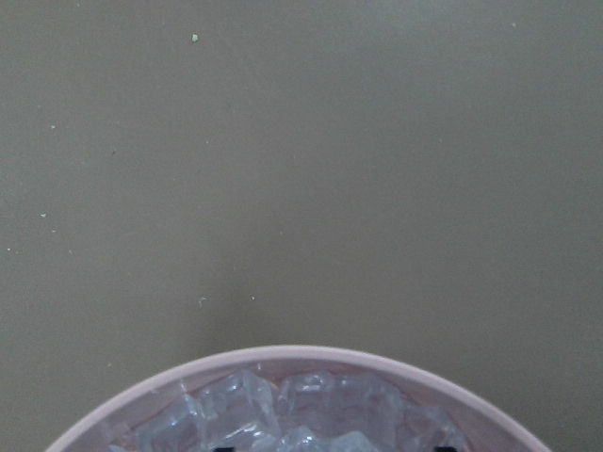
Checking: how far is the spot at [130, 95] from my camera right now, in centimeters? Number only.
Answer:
24.2
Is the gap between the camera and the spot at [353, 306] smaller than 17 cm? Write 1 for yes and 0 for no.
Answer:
0
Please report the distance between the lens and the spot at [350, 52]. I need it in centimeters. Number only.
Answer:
24.1
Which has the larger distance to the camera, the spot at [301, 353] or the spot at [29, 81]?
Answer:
spot at [29, 81]
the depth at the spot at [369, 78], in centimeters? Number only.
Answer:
23.8
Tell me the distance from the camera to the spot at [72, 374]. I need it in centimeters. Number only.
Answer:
22.0
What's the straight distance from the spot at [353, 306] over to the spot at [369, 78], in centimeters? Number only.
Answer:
12.3
